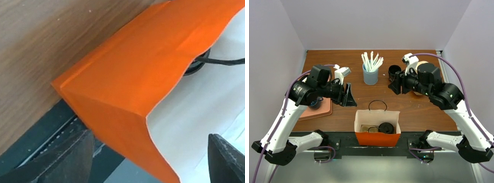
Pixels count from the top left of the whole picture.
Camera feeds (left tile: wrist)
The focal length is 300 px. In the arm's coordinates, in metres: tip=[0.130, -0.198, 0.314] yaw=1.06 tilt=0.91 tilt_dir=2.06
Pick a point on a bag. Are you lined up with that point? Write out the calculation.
Bag: pixel (144, 71)
Where the gripper would land if lowered vertically: (24, 68)
Gap right in the image ≈ 0.047 m
Gap up in the image ≈ 0.015 m
Image right, in the arm's axes = (cos(yaw), sin(yaw)) = (cos(1.06), sin(1.06)) = (0.489, 0.872)
Image up, in the arm's axes = (-sin(yaw), cos(yaw)) = (-0.872, 0.489)
Move = gap right × image right + gap up × image up = 0.047 × (0.489, 0.872) + 0.015 × (-0.872, 0.489) = (0.010, 0.048) m
New position = tip + move = (0.130, -0.198) + (0.010, 0.048) = (0.140, -0.150) m
Distance to move = √(0.010² + 0.048²) = 0.049 m
Lined up (within 0.02 m)? 0.049 ≥ 0.02, so no
